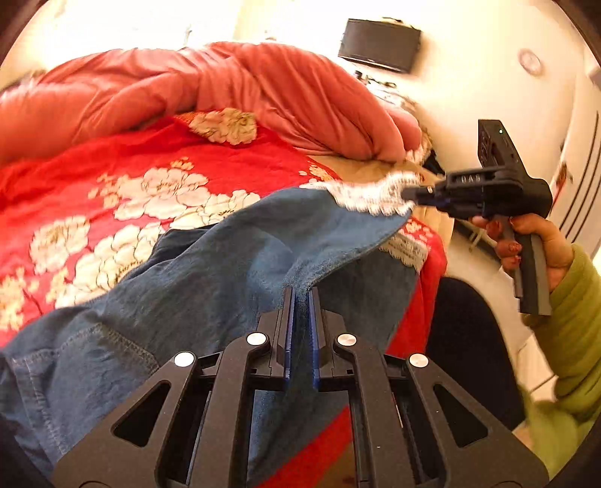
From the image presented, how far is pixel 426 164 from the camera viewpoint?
4.861 feet

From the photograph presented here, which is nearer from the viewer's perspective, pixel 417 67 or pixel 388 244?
pixel 388 244

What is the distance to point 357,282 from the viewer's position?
0.232m

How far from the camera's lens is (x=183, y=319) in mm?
140

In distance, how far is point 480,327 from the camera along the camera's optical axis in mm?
224

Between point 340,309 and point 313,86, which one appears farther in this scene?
point 313,86

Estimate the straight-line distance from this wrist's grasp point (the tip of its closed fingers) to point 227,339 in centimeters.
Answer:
5.9

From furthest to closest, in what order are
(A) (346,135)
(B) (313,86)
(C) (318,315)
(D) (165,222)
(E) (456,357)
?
(A) (346,135), (B) (313,86), (D) (165,222), (E) (456,357), (C) (318,315)

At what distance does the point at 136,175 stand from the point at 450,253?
5.802 feet

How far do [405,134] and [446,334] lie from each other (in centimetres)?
77.0

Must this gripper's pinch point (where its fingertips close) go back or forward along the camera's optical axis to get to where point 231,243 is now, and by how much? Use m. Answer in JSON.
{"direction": "forward", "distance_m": 0.056}

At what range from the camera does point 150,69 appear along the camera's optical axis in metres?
0.400

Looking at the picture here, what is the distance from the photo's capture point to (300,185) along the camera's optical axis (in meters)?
0.422

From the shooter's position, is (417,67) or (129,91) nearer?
(129,91)

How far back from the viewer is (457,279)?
0.982 feet

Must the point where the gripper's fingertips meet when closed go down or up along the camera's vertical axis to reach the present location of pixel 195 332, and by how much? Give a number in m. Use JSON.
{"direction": "down", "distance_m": 0.028}

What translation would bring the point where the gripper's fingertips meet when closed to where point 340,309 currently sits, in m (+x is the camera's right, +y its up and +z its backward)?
(0.037, -0.028, -0.071)

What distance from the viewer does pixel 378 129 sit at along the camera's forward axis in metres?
0.575

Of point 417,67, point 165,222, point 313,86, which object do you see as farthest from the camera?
point 417,67

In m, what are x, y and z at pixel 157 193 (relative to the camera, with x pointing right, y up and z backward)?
(-0.224, 0.075, -0.312)

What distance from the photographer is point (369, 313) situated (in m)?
0.207

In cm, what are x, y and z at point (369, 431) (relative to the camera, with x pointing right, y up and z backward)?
(1.6, -4.4, -3.8)

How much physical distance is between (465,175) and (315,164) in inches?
15.14

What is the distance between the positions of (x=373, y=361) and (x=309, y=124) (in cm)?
64.6

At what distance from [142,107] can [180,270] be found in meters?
0.490

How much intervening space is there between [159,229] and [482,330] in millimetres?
443

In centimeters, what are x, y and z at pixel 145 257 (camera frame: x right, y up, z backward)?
(-16.8, -1.8, -21.2)
